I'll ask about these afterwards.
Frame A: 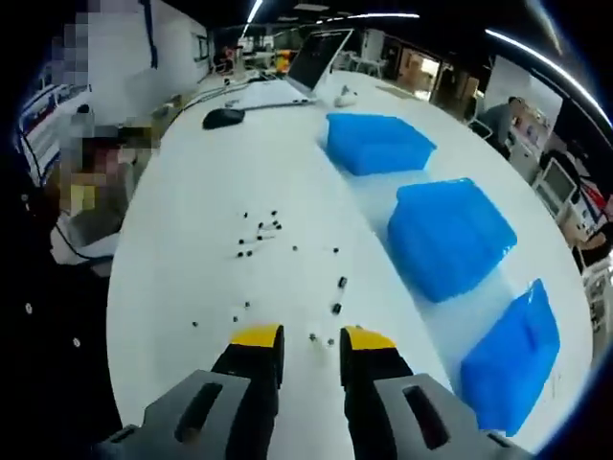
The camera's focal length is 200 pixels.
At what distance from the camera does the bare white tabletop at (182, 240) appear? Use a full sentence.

The distance from the camera to the bare white tabletop at (182, 240) is 193 mm.

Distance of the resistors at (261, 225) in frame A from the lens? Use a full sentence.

Looking through the camera, the resistors at (261, 225) in frame A is about 211 mm away.

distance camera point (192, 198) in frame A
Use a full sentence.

The distance between the lens and point (192, 198) in frame A is 232 mm.

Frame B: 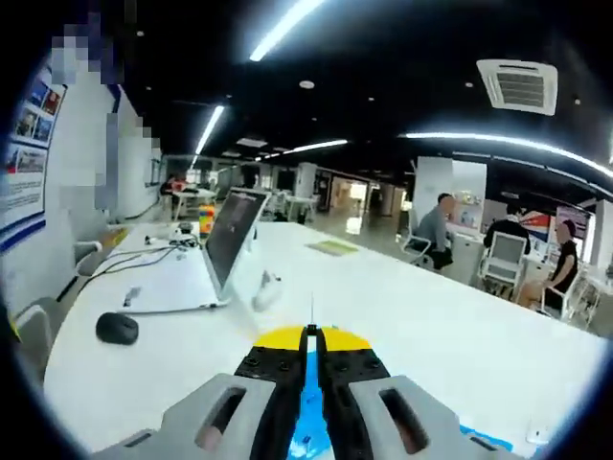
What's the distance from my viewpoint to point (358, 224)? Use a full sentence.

The camera depth at point (358, 224) is 4412 mm.

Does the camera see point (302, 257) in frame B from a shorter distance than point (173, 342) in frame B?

no

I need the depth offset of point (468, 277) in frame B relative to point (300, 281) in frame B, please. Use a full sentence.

Measured from the camera, point (468, 277) in frame B sits behind point (300, 281) in frame B by 1494 mm.

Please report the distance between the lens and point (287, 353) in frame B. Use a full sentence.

Measured from the camera, point (287, 353) in frame B is 75 mm away.

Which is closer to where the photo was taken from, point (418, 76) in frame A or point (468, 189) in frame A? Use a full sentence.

Comparing point (418, 76) in frame A with point (468, 189) in frame A, the nearer to the camera is point (468, 189) in frame A.

